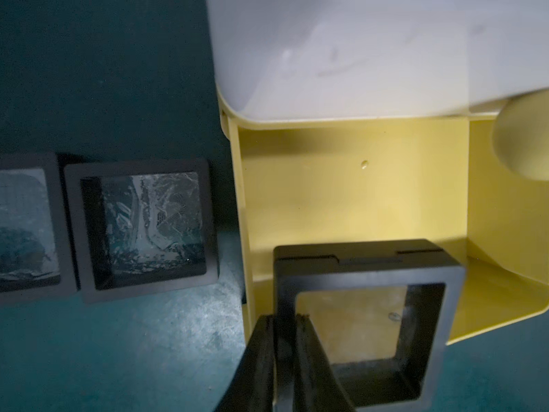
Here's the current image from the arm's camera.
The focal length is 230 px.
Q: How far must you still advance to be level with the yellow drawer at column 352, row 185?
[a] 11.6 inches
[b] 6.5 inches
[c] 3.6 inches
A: [c] 3.6 inches
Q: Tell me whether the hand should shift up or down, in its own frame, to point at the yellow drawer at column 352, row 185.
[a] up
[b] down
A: [a] up
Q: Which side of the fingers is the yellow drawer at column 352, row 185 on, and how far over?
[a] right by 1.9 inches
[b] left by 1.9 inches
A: [a] right by 1.9 inches
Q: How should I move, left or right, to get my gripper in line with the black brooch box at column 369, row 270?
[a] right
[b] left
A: [a] right
